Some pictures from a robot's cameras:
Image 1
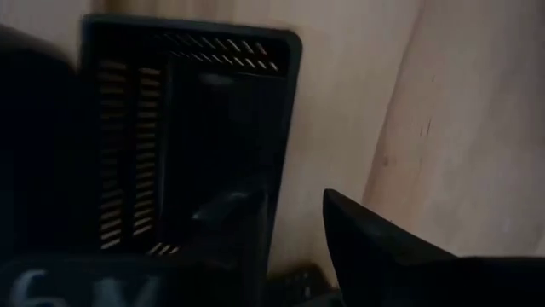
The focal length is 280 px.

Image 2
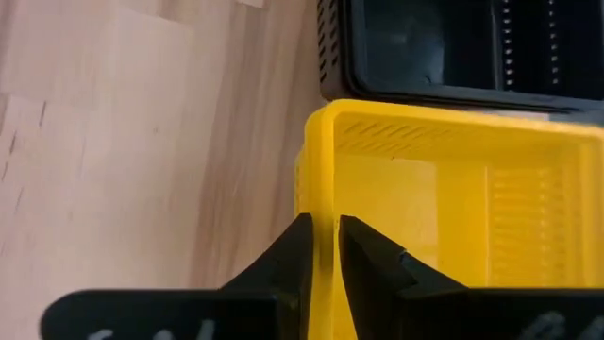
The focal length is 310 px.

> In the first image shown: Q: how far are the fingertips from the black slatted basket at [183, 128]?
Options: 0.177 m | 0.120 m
0.120 m
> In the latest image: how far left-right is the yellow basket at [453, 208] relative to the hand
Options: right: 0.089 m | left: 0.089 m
right: 0.089 m
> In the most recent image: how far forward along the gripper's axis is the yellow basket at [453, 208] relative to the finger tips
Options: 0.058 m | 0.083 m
0.083 m
